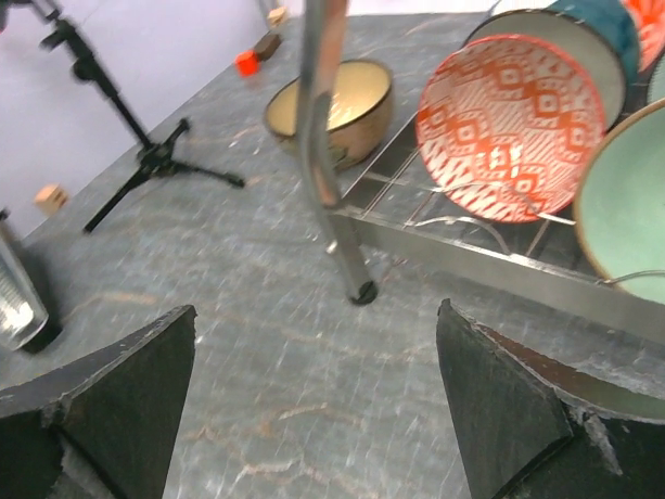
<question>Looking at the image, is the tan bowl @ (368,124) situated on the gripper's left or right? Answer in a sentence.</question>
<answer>Horizontally, the tan bowl @ (368,124) is offset from the gripper to the right.</answer>
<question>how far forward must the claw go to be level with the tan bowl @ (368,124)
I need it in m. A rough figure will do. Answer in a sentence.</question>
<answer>Measured along the approach axis, the fingertips are short of the tan bowl @ (368,124) by 0.28 m.</answer>
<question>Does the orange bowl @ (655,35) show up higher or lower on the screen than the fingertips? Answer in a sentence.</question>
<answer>In the 2D image, the orange bowl @ (655,35) appears higher than the fingertips.</answer>
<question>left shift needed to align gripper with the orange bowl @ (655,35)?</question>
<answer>No.</answer>
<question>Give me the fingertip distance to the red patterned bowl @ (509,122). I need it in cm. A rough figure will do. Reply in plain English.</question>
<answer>Straight-line range from the fingertips to the red patterned bowl @ (509,122): 25 cm.</answer>
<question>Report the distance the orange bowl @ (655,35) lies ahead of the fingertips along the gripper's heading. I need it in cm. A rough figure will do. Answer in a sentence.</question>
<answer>The fingertips would come level with the orange bowl @ (655,35) after a forward move of 24 cm.</answer>
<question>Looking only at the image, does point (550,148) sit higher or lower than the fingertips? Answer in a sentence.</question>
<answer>In the image, point (550,148) appears higher than the fingertips.</answer>
